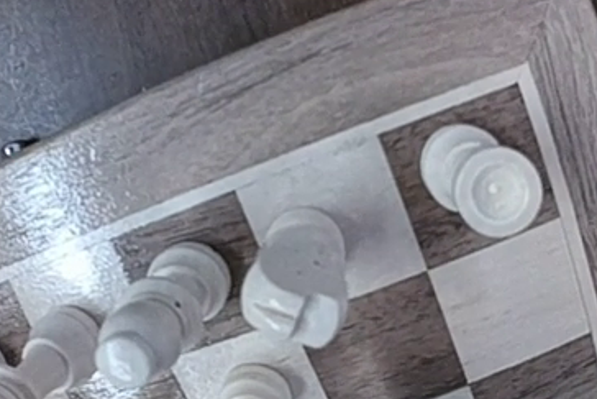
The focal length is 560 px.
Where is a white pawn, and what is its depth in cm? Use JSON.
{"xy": [483, 179], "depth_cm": 8.0}
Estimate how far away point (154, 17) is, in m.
0.129
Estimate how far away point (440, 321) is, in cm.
11.5
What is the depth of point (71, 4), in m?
0.127
